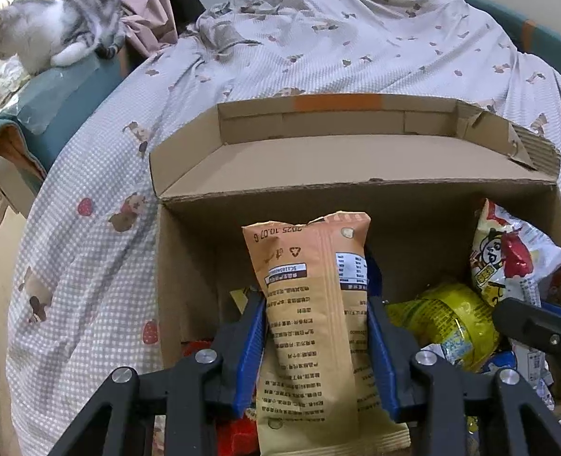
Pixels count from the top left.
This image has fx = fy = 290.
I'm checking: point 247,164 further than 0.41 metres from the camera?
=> no
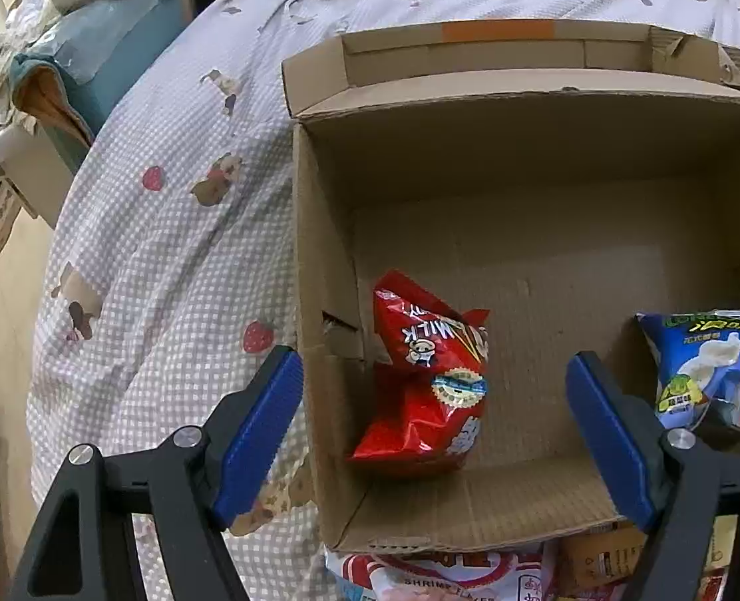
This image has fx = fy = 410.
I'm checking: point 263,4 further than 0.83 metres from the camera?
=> no
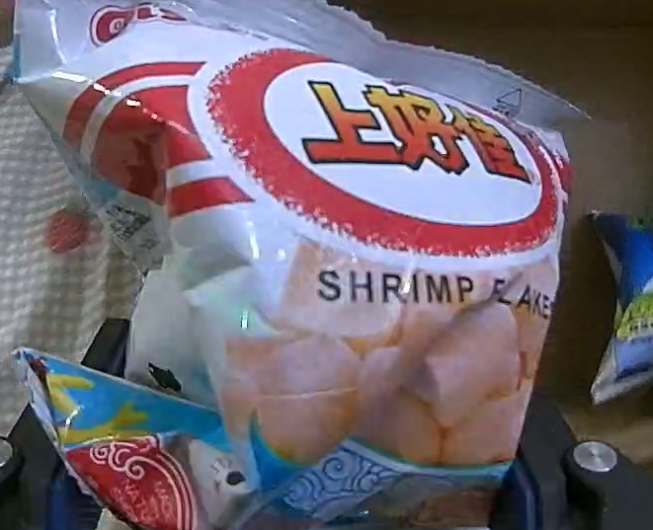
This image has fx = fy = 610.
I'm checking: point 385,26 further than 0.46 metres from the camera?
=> no
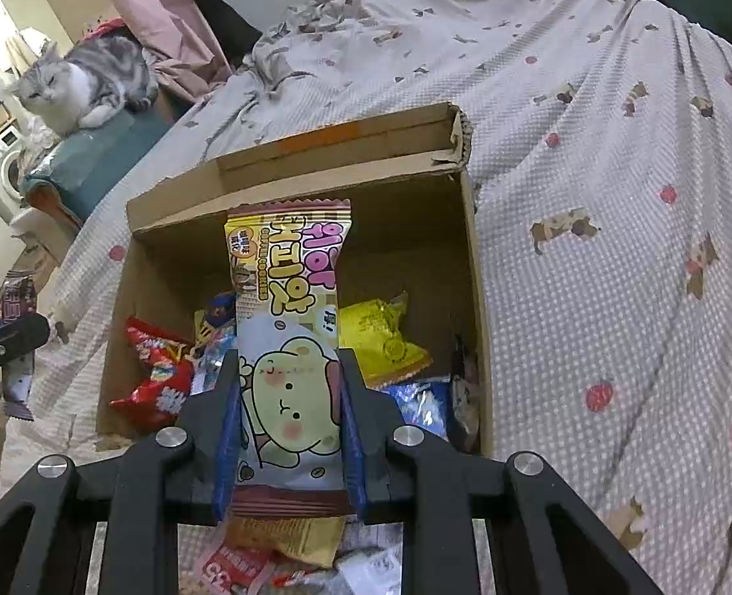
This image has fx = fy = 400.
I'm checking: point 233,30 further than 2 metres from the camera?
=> no
